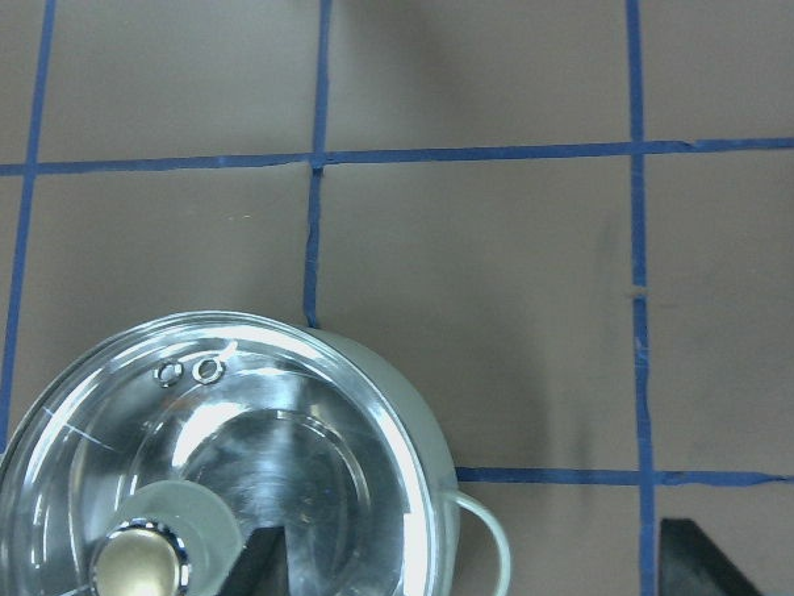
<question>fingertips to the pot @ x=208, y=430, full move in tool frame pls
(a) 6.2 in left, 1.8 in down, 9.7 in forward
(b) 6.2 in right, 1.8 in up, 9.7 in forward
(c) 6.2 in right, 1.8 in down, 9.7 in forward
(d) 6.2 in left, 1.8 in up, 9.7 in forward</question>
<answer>a</answer>
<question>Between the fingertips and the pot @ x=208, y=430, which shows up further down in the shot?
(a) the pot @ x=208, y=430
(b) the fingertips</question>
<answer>b</answer>
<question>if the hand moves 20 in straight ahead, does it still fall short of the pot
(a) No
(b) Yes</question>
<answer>a</answer>
